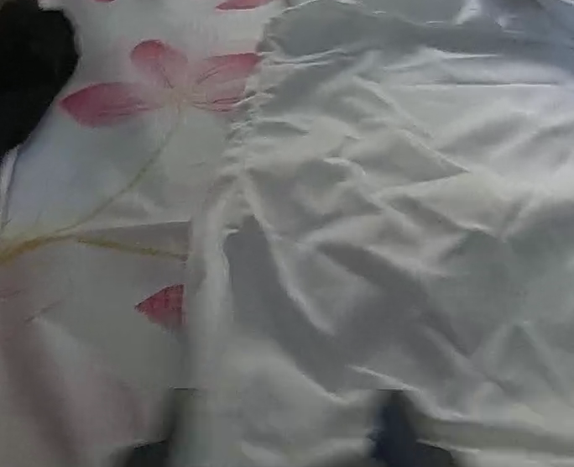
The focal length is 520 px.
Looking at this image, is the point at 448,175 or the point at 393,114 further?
the point at 393,114

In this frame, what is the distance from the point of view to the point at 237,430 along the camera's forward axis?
0.387ft

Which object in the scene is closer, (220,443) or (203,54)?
(220,443)

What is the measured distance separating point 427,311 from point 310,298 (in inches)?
1.33

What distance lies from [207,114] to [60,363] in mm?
119

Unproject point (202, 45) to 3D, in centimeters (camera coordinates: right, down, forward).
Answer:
(-4.3, -9.6, 25.1)

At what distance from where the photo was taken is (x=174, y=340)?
137mm

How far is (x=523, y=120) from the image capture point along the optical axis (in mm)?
212

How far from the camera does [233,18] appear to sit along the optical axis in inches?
10.80

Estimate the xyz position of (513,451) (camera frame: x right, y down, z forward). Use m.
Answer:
(0.058, 0.055, 0.115)

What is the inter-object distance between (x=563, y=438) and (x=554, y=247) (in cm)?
6.8

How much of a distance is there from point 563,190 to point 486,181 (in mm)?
33

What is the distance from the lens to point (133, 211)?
17.0 cm

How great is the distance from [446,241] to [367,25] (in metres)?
0.148

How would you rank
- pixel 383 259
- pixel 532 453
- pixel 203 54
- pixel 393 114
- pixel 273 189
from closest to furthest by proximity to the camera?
pixel 532 453 < pixel 383 259 < pixel 273 189 < pixel 393 114 < pixel 203 54

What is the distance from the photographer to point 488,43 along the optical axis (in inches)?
10.30

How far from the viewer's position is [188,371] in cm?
13.0

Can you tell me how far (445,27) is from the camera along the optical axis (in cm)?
26.3

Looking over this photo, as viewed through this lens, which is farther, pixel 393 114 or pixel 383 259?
pixel 393 114

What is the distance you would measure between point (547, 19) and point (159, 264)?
276mm

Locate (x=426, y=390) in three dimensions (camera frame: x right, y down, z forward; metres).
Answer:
(0.037, 0.041, 0.128)

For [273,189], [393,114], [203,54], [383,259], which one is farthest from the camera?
[203,54]

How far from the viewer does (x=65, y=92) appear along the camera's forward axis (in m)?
0.220
